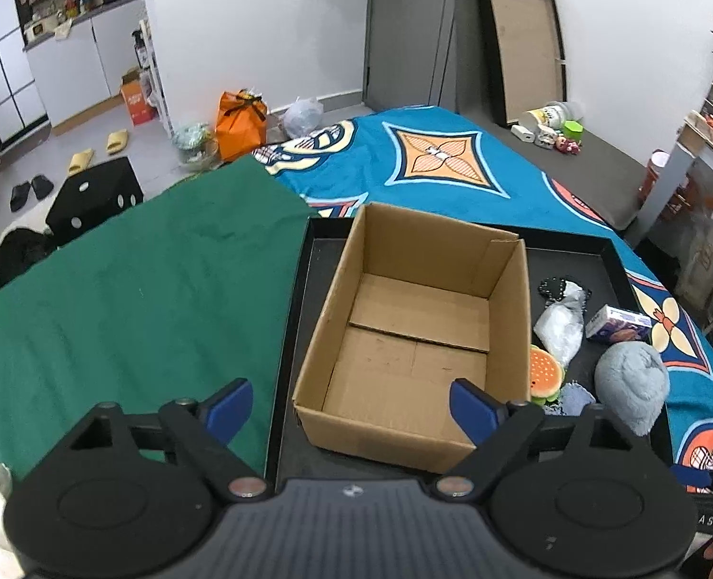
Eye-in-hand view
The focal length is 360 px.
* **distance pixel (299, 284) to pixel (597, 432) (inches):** 12.1
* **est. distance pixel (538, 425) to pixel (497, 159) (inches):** 21.4
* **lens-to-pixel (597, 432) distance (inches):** 3.0
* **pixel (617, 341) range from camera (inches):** 12.5
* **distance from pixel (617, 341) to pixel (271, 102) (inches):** 58.8
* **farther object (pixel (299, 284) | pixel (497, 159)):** pixel (497, 159)
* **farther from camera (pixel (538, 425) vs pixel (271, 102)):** pixel (271, 102)
